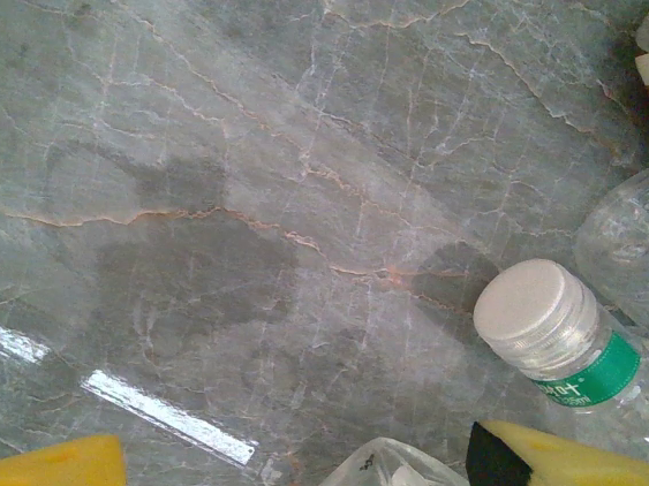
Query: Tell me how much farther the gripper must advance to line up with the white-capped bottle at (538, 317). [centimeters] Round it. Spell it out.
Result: seven centimetres
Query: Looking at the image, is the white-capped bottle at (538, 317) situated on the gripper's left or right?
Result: right
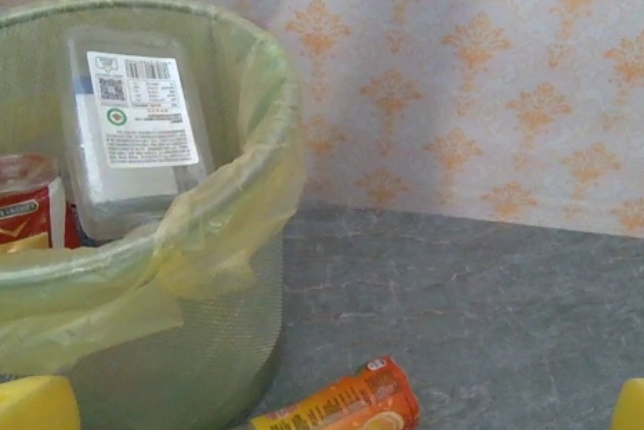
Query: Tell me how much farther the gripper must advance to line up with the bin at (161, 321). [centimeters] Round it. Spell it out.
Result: fourteen centimetres
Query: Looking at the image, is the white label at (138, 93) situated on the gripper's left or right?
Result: left
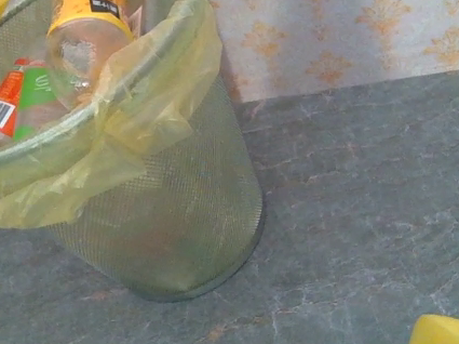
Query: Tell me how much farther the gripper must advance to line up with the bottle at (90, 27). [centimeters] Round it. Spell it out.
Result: twenty-four centimetres
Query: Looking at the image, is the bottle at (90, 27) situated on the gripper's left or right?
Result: left
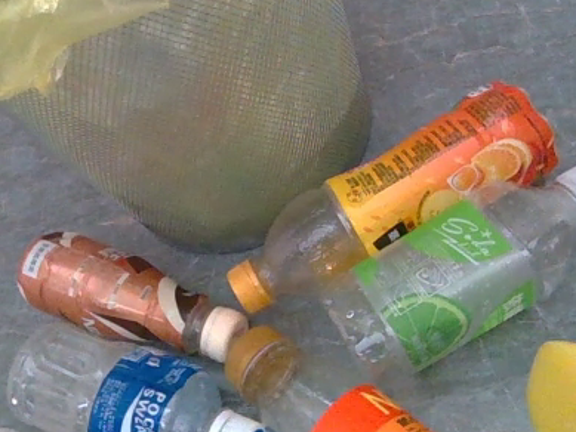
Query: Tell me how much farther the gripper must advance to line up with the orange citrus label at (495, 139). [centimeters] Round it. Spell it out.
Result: twenty-two centimetres
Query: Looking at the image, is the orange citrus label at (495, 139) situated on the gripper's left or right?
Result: right
